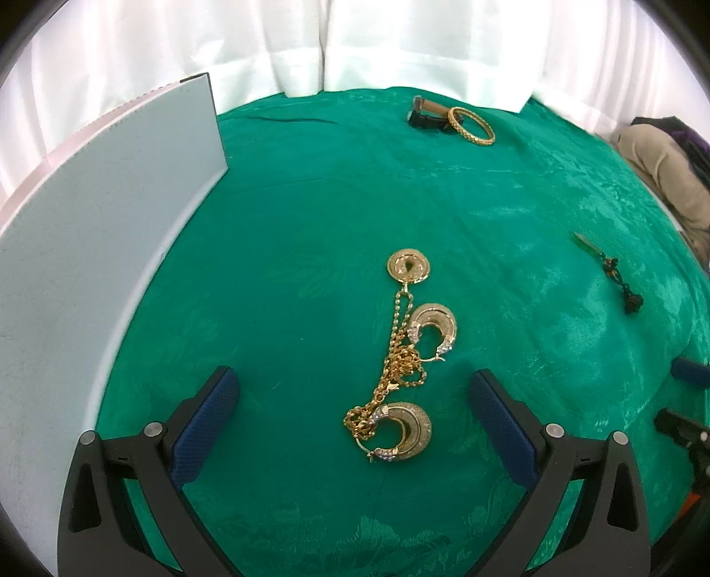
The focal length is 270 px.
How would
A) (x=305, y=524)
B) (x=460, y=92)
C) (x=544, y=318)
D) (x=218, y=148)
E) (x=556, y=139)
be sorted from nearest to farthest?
(x=305, y=524) < (x=544, y=318) < (x=218, y=148) < (x=556, y=139) < (x=460, y=92)

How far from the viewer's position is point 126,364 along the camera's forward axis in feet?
0.343

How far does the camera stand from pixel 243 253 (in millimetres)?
155

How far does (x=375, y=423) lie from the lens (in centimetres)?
9.4

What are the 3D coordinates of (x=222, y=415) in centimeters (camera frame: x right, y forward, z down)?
(-4.9, 8.7, 4.6)

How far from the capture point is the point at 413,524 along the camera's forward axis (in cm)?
7.2

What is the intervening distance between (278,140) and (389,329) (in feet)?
0.771

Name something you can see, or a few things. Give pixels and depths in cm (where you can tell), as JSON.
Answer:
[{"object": "green cloth", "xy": [311, 200], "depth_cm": 18.0}, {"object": "dark watch", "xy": [424, 114], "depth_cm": 25.4}, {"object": "green pendant", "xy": [615, 271]}, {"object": "round pendant", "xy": [407, 266], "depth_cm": 14.2}, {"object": "pale grey board", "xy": [102, 213]}, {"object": "gold bangle", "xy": [471, 125]}]

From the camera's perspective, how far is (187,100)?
12.4 cm

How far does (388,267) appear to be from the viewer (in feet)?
0.463

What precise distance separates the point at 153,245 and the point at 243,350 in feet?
0.296

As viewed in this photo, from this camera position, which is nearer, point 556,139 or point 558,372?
point 558,372

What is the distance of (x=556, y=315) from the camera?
0.124 m

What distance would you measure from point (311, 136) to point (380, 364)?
0.793ft

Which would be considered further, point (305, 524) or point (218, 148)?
point (218, 148)

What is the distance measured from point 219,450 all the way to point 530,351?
0.488 ft

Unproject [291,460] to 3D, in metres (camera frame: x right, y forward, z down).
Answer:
(-0.023, 0.088, 0.064)

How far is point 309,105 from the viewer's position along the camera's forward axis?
31.0 cm
